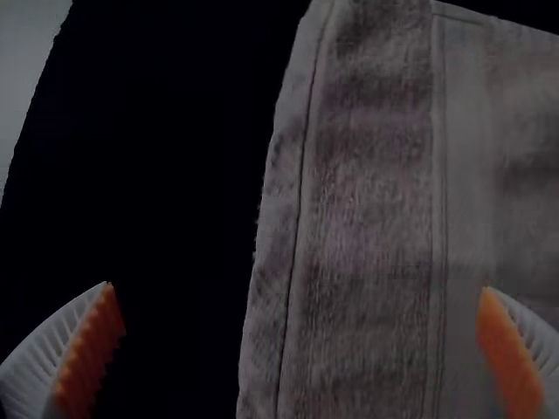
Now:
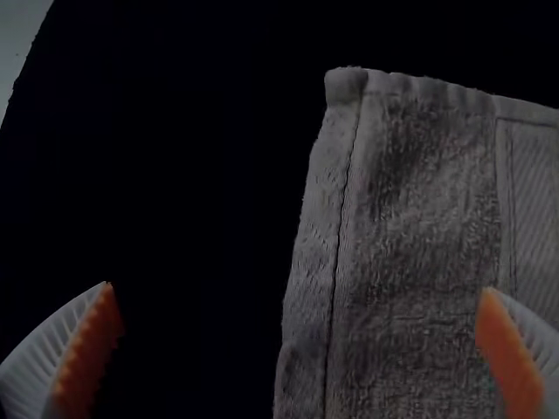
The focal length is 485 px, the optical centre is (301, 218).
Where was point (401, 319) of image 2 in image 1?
[355, 120]
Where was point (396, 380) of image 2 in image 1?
[351, 159]
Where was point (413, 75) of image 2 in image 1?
out of view
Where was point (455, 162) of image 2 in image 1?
[398, 34]
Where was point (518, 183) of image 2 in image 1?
[446, 51]
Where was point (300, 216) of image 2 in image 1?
[288, 56]
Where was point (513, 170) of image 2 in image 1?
[442, 44]
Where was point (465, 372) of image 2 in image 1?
[403, 161]
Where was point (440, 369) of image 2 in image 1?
[384, 156]
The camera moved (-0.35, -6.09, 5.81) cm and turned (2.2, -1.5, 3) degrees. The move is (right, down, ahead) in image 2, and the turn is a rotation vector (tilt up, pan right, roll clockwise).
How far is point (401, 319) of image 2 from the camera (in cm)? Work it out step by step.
Match in image 1: (355, 120)
Lens distortion: small
With the camera's turn undone = (355, 120) rotated by (-2.2, 1.5, -3) degrees = (363, 136)
Shift in y = 136 - 319 = -183 px
Pixels from centre = 136 - 218 = -82 px
Depth = (focal length * move down - pixels from centre * move ahead) / shift = (485 * (-6.09) - (-82) * 5.81) / (-183) = (-2953.65 - (-476.42)) / (-183) = -2477.23 / (-183) = 13.5 cm
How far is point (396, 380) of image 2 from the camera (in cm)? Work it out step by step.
Match in image 1: (351, 159)
Lens distortion: too large to triangulate
Depth by eye ~ 12.4 cm
